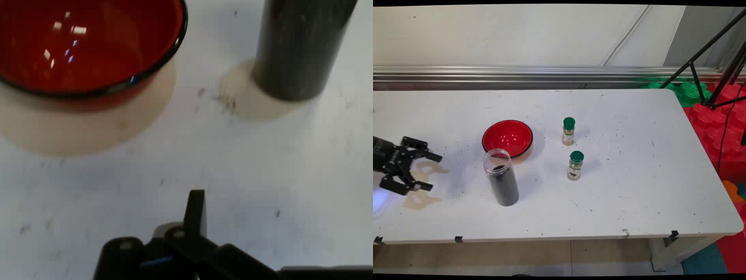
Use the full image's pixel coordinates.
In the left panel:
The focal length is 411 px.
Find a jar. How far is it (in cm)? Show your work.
Position in the image: (305, 27)
Endpoints: (261, 22), (343, 36)
Apparent span = sqrt((343 - 261)^2 + (36 - 22)^2) = 83 px
Physical span: about 6.0 cm
Depth = focal length * physical span / apparent span = 411 * 6.0 / 83 = 29.7 cm
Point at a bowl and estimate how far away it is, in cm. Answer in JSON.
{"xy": [81, 27], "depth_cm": 37.5}
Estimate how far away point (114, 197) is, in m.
0.293
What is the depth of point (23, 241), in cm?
27.3
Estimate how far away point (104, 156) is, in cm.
31.3
